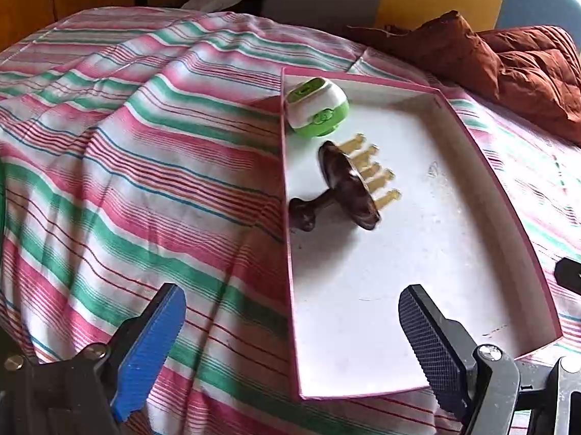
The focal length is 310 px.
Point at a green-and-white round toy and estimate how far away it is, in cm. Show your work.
Position in the image: (317, 107)
Opposite edges: (290, 125), (342, 90)
Size in the image = sqrt((342 - 290)^2 + (125 - 90)^2) = 63 px
Physical size ≈ 5.1 cm
Distance = focal length * physical size / size in the image = 310 * 5.1 / 63 = 25.1 cm
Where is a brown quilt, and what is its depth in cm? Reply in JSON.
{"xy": [530, 70], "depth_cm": 41.7}
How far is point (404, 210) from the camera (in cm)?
23.4
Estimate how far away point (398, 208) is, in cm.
23.4
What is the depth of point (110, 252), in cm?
18.2
